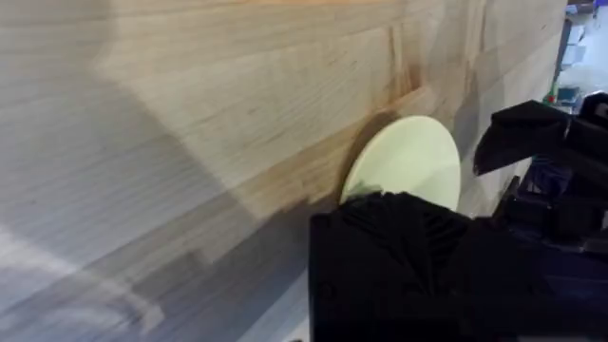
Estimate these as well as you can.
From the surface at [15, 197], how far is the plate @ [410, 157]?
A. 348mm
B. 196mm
B
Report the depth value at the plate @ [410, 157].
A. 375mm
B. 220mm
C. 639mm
B
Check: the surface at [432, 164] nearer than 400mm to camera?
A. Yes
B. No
A
